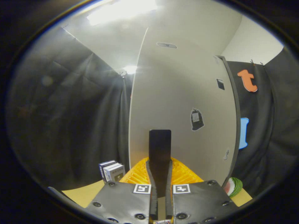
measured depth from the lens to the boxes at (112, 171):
49.1 cm
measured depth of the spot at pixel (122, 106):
106.6 cm
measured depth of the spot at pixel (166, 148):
11.8 cm
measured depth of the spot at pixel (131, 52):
174.2 cm
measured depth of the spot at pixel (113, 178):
48.4 cm
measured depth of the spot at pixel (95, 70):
71.3 cm
